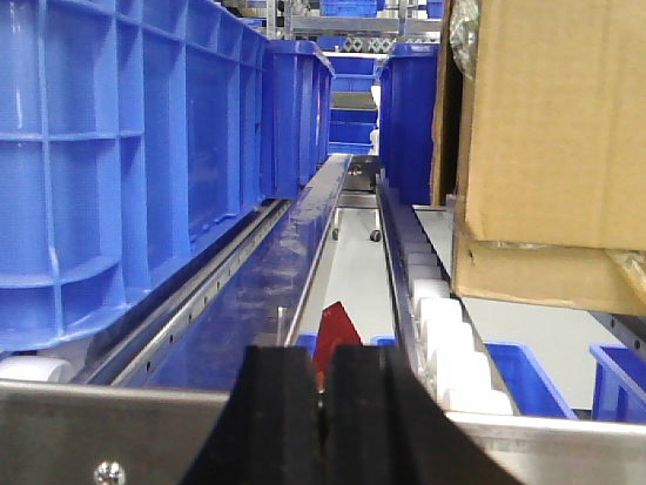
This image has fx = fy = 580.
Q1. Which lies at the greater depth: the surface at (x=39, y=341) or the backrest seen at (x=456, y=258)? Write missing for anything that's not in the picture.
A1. missing

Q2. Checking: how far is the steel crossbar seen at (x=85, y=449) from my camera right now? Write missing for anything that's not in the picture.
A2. Roughly 19.0 cm.

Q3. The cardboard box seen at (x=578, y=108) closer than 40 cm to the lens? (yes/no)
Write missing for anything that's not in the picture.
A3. Yes.

